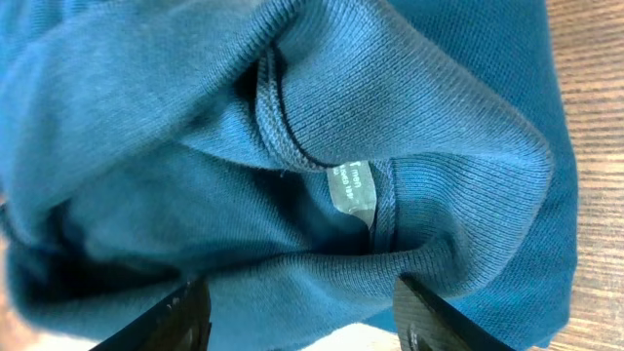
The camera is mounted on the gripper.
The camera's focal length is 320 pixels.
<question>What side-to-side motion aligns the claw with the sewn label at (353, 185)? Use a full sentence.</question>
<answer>The TCP must translate sideways to align with the sewn label at (353, 185), by 1.6 centimetres right.</answer>
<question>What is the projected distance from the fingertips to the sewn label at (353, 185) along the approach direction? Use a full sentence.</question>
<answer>To be level with the sewn label at (353, 185), the gripper must still advance 3.2 centimetres.</answer>
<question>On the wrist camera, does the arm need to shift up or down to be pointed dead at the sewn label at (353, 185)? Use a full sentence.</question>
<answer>In image space, the end effector points at the sewn label at (353, 185) after moving up.</answer>
